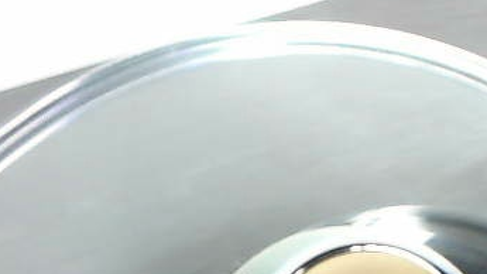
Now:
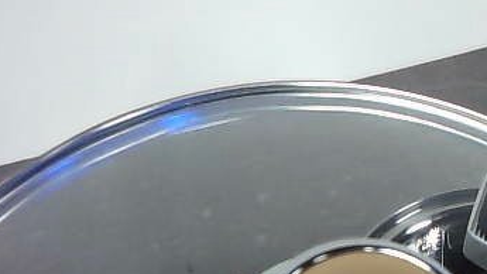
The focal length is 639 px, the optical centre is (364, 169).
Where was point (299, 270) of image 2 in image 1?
moved
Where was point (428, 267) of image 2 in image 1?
moved
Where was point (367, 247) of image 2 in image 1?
moved
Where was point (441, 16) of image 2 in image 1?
out of view
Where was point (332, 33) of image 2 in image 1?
out of view
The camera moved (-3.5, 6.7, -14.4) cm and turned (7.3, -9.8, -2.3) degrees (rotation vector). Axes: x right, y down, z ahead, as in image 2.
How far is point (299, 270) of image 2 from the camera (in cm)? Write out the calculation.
In image 1: it moved, so can't triangulate
Depth ≈ 11.8 cm
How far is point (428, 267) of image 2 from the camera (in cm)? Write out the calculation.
In image 1: it moved, so can't triangulate
Depth ≈ 11.9 cm
